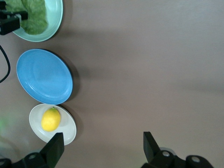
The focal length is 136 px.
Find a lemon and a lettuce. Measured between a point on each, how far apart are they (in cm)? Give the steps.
Lemon: at (51, 119), depth ≈ 48.2 cm
Lettuce: at (33, 15), depth ≈ 37.3 cm
Gap in the image plane ≈ 31.8 cm
Depth gap = 48.2 - 37.3 = 10.9 cm
Distance = √(gap in the image plane² + depth gap²) = √(31.8² + 10.9²) = 33.6 cm
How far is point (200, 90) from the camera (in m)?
0.384
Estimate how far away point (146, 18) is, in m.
0.334
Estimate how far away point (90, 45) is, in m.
0.391
